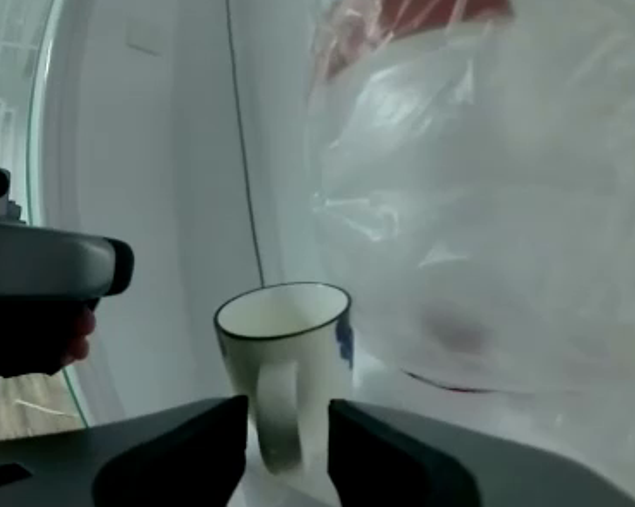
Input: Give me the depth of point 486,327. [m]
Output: 0.107 meters.
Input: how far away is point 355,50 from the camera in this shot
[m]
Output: 0.116 meters.
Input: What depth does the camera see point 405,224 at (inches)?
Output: 4.6 inches.
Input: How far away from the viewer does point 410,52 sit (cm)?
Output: 9.6 centimeters.
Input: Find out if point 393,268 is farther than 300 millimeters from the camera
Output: No.
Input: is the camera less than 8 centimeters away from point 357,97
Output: No.
